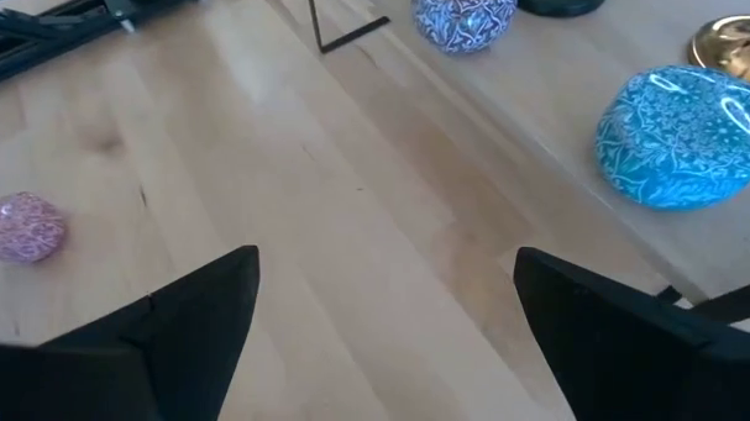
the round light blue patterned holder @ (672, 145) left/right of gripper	right
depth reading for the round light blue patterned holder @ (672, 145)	16.1 cm
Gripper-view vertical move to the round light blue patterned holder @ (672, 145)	up
